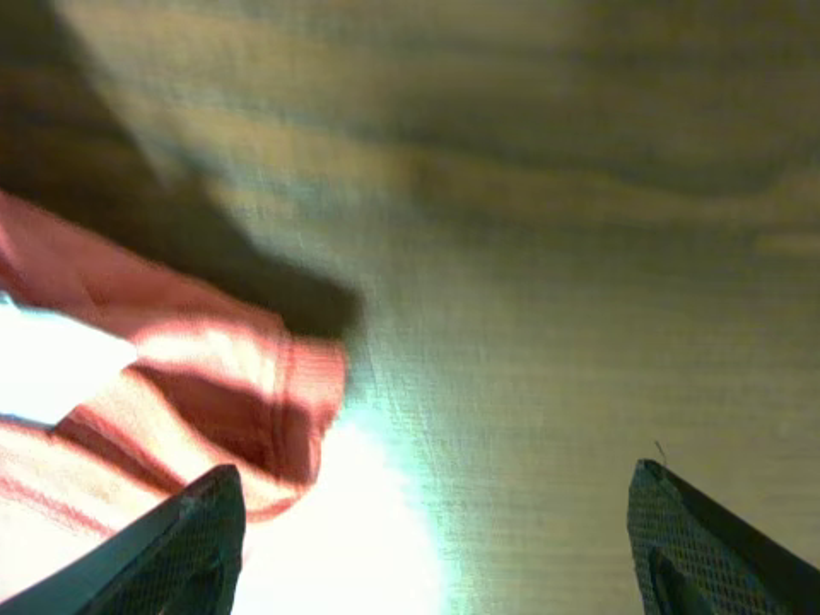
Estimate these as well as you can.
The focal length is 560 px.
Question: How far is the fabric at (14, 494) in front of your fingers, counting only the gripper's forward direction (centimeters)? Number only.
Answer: 4.5

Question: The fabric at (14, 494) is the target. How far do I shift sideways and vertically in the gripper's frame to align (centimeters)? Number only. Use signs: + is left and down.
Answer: (+11.7, +4.1)

